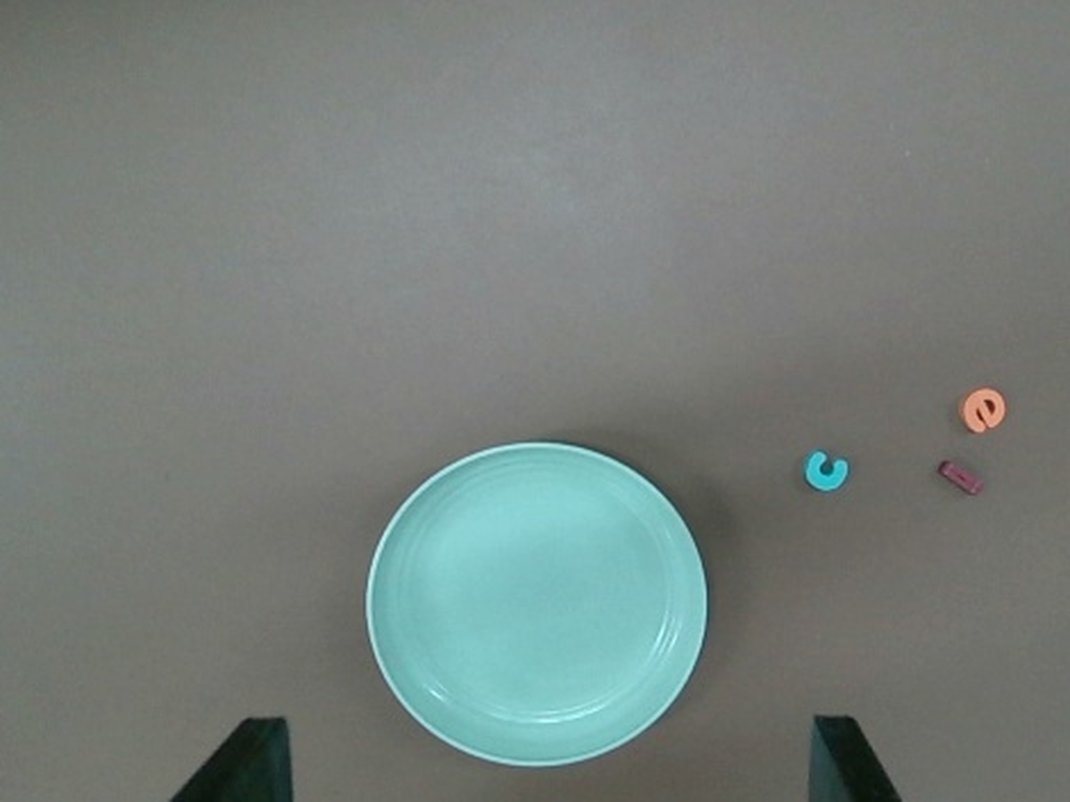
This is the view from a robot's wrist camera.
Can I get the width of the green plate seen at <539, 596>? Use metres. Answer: 0.196 metres
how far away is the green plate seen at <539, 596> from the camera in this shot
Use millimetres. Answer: 532 millimetres
